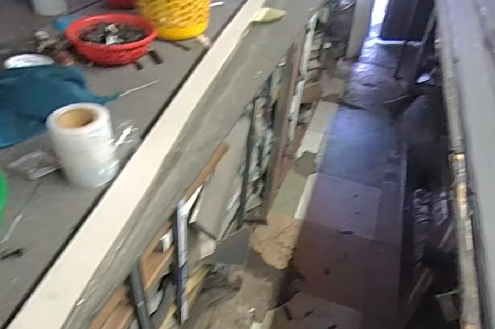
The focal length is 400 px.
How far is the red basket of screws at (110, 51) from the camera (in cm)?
94.6
